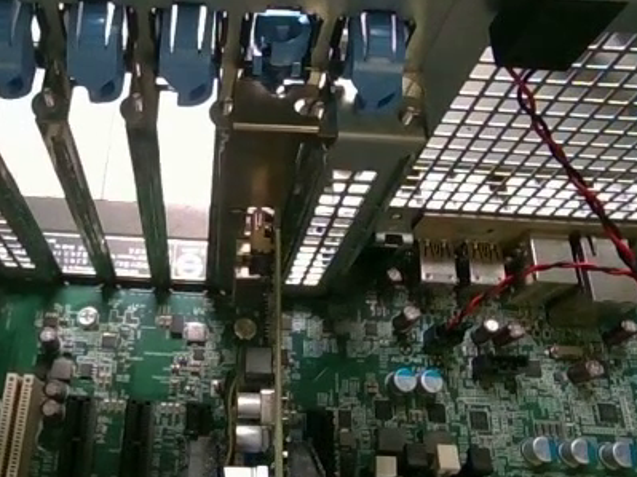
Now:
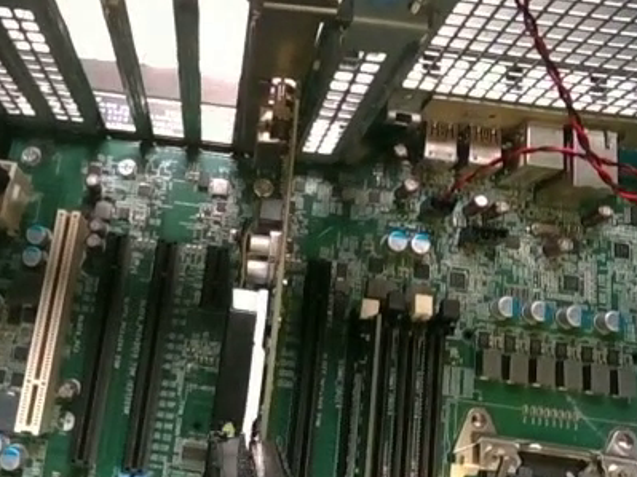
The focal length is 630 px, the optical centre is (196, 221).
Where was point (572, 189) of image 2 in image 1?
[590, 304]
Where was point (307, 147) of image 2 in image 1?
[290, 279]
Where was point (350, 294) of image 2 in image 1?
[357, 448]
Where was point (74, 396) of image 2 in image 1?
out of view
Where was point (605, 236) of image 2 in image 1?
[633, 354]
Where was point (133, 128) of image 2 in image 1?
[93, 271]
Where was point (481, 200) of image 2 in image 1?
[491, 324]
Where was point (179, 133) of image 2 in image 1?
[145, 272]
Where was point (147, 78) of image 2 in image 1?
[104, 215]
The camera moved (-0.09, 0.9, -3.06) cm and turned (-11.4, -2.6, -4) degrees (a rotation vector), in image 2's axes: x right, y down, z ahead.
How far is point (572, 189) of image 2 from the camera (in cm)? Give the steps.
Same point in image 1: (590, 304)
Lens distortion: small
With the camera's turn undone = (590, 304) rotated by (11.4, 2.6, 4) degrees = (624, 208)
Parallax in x = 624 − 572 = 52 px
Pixels from centre = 624 − 196 = 428 px
Depth = (focal length × move right − pixels from centre × move ahead) / parallax = (630 × (-0.09) − 428 × (-3.06)) / 52 = (-56.7 − (-1309.68)) / 52 = 1252.98 / 52 = 24.1 cm
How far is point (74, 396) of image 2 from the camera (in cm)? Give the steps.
Same point in image 1: out of view, so can't triangulate
Depth ≈ 24.0 cm
